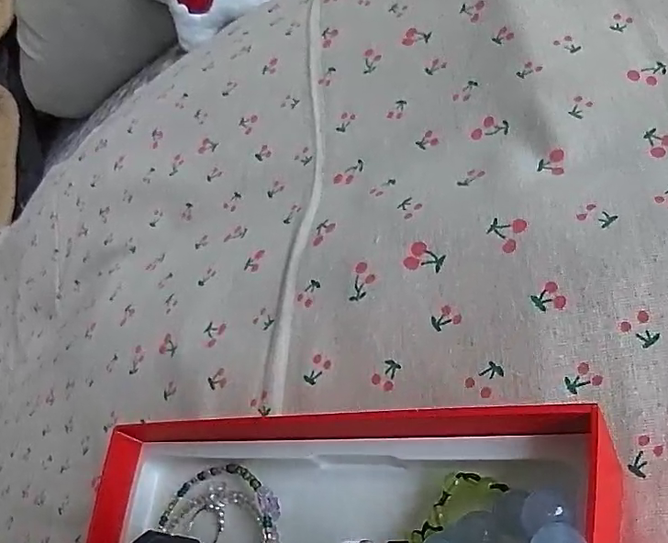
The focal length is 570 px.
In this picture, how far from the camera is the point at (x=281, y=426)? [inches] 7 inches
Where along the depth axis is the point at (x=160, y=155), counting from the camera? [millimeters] 418 millimeters
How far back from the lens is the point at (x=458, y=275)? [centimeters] 21 centimeters
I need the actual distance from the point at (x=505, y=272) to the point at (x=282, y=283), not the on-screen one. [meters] 0.12 meters
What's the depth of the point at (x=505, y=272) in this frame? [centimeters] 20 centimeters
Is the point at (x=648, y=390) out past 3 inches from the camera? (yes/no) yes
